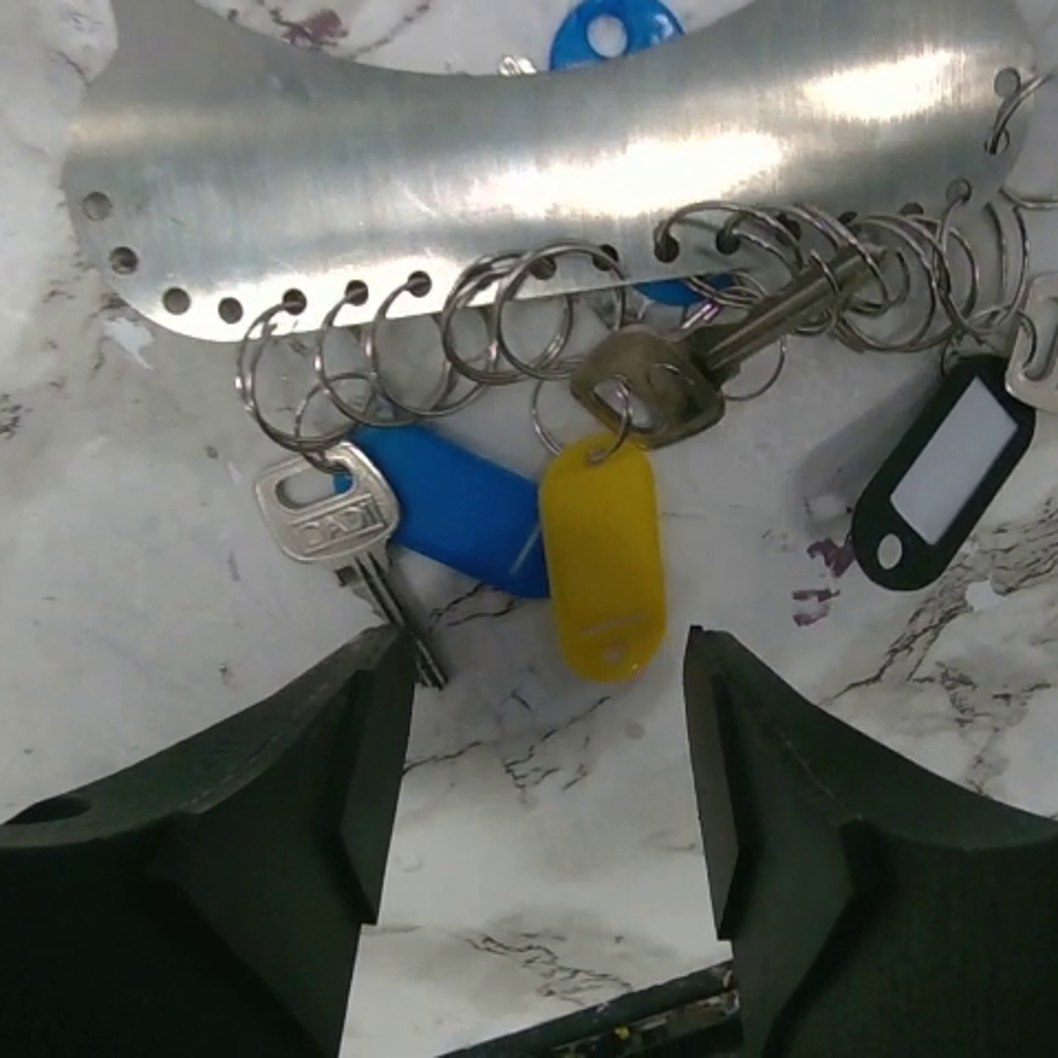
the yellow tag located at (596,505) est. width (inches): 0.8
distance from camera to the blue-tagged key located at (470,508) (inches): 6.1
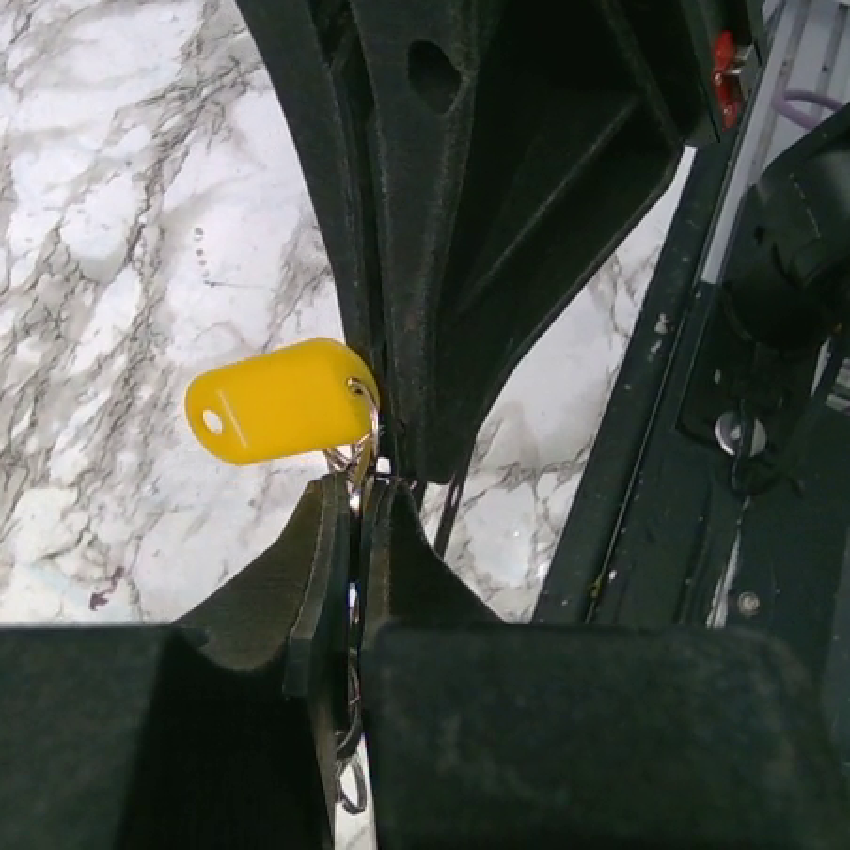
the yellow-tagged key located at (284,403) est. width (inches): 0.8
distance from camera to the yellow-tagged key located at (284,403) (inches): 5.8
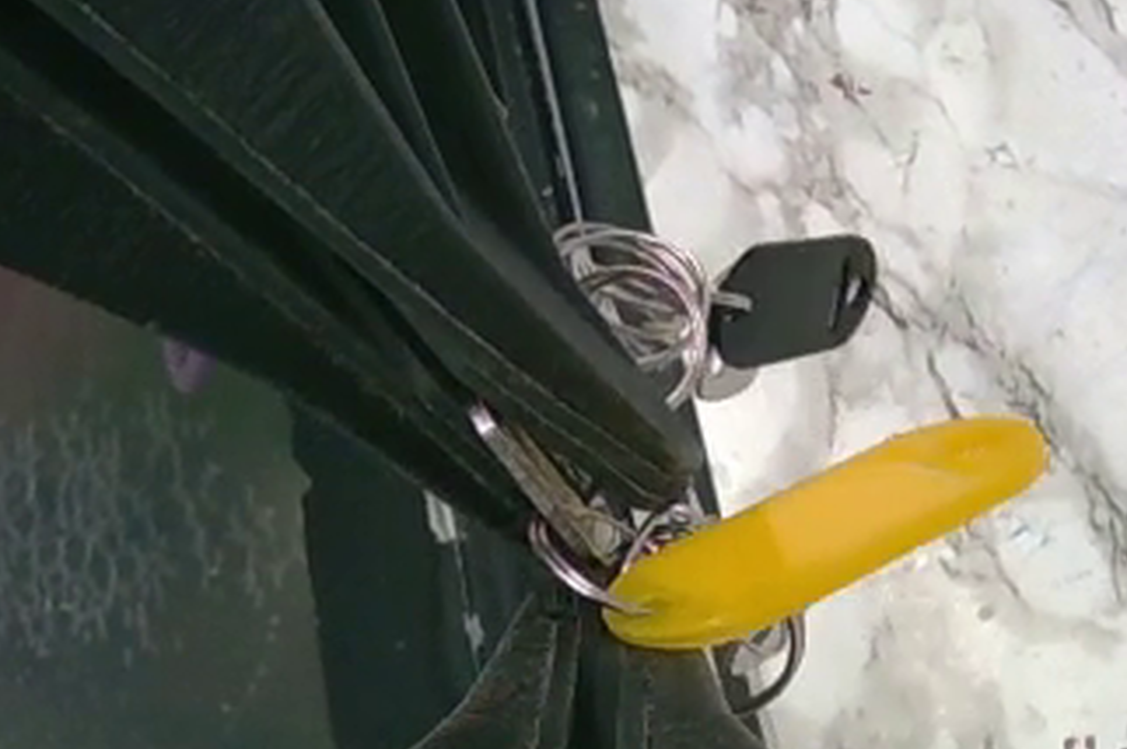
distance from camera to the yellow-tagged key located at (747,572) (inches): 5.1
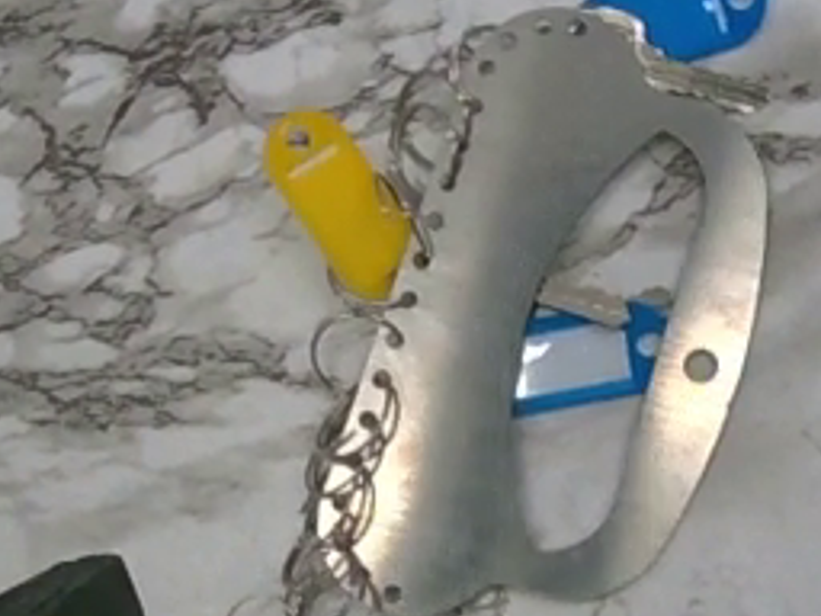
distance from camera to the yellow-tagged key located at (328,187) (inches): 11.4
